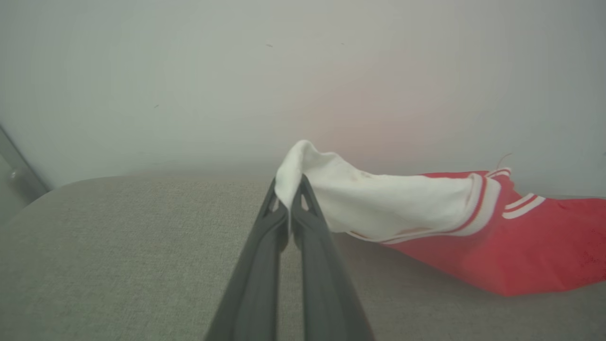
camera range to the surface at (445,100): 43 cm
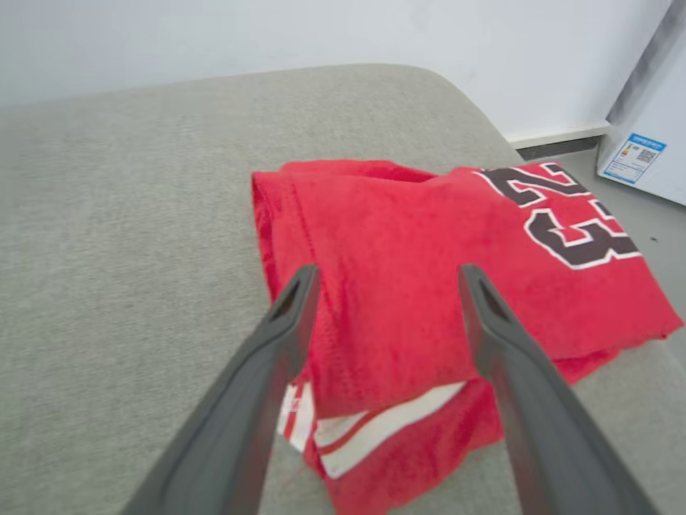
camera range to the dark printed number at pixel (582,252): 18 cm
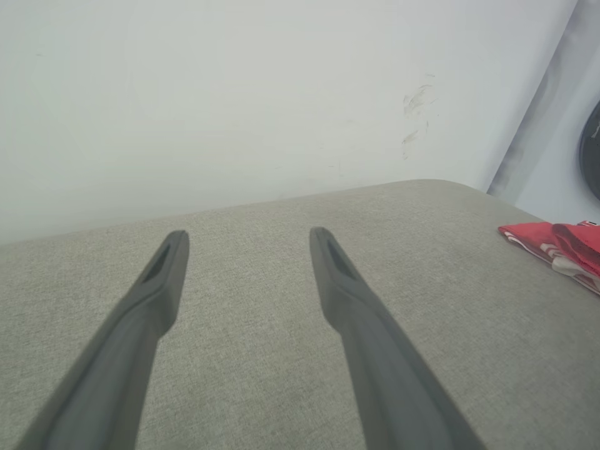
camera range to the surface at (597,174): 90 cm
